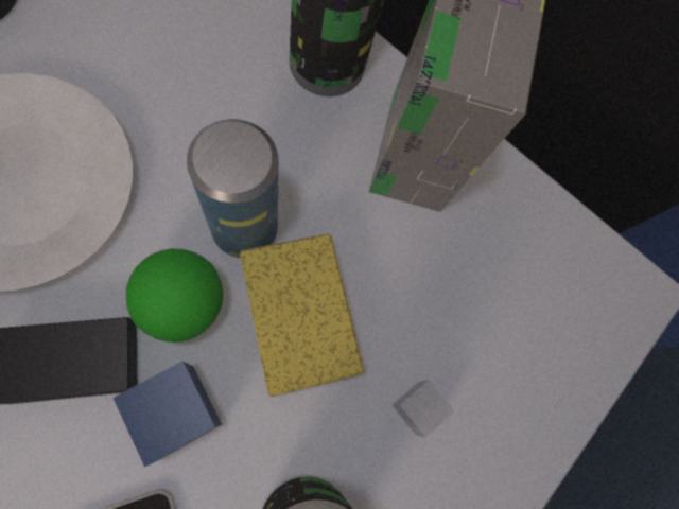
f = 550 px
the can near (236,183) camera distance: 31.3 centimetres
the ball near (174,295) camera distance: 36.0 centimetres
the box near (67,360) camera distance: 37.9 centimetres
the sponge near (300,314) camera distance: 39.5 centimetres
